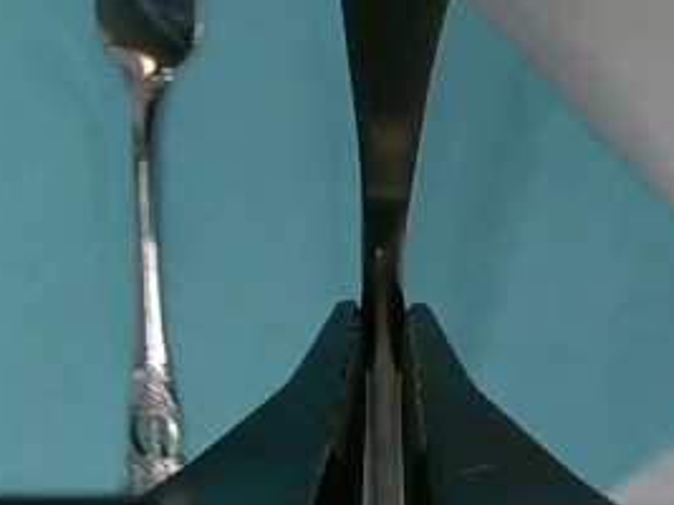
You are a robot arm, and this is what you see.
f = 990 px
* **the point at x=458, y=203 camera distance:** 241 millimeters.
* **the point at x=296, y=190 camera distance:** 249 millimeters.
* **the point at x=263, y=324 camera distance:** 260 millimeters.
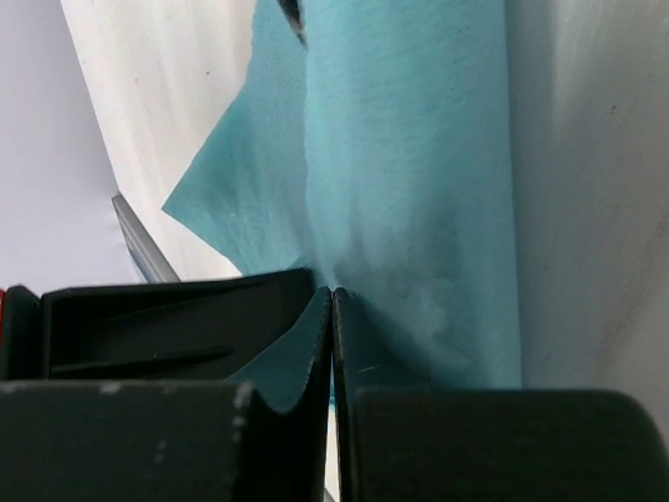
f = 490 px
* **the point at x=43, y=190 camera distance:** 511 millimeters.
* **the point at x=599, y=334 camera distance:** 91 millimeters.
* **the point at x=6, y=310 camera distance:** 131 millimeters.
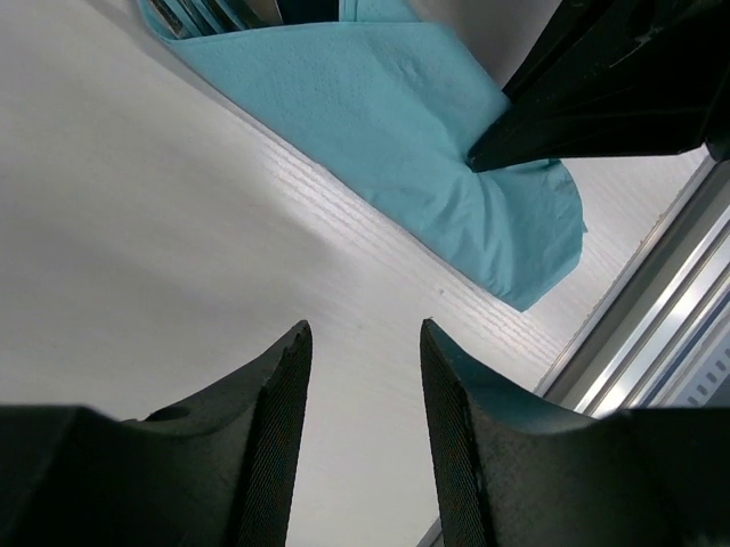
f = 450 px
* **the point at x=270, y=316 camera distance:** 190 millimeters.
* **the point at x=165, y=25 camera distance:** 140 millimeters.
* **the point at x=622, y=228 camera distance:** 251 millimeters.
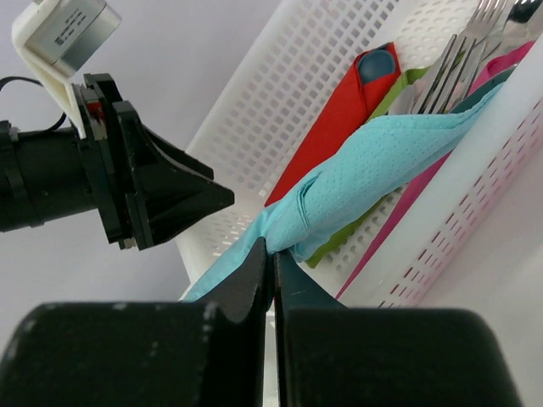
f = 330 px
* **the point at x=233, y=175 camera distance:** 407 millimeters.
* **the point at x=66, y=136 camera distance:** 205 millimeters.
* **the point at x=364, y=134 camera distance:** 118 millimeters.
